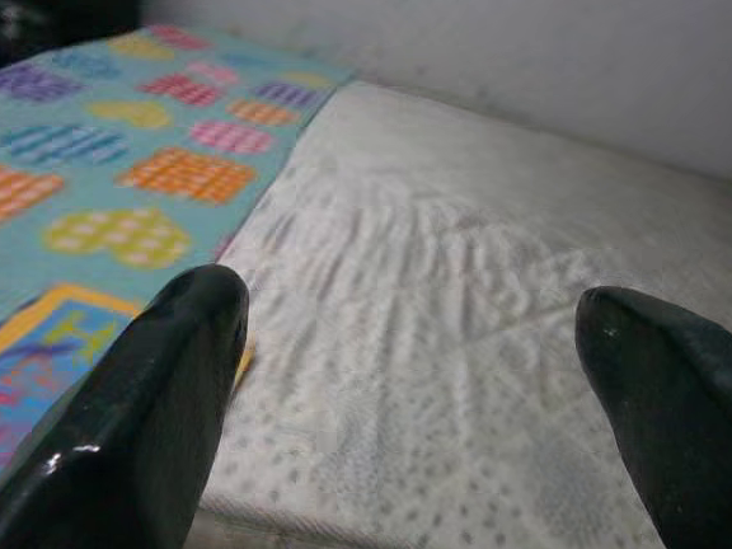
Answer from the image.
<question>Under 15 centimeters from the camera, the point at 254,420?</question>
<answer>No.</answer>
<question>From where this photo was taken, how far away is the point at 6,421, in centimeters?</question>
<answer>Estimated at 30.2 centimeters.</answer>
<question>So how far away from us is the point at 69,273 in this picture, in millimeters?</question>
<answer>Estimated at 441 millimeters.</answer>
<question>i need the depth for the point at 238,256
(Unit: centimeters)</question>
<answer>52.9 centimeters or so.</answer>
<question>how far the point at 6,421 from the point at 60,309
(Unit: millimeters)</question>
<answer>They're about 107 millimeters apart.</answer>
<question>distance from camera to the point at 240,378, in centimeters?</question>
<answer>Somewhere near 38.9 centimeters.</answer>
